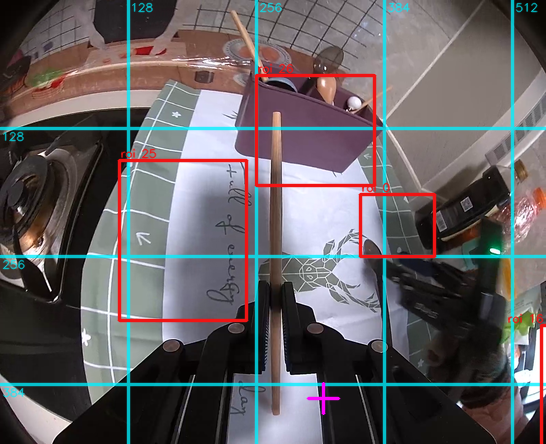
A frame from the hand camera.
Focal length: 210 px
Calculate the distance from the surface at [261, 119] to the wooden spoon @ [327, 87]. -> 4.4 inches
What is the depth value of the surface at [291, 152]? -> 10.4 inches
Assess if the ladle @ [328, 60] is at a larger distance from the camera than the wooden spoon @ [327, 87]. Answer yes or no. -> yes
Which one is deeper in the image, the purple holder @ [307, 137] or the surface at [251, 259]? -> the purple holder @ [307, 137]
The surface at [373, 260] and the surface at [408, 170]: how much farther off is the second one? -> 2.6 inches
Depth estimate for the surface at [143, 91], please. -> 10.0 inches
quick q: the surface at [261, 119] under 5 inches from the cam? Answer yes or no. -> no
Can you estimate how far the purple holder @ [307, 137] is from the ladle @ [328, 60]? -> 7.5 inches
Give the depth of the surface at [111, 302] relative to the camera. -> 5.0 inches
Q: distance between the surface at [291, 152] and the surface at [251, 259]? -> 5.9 inches
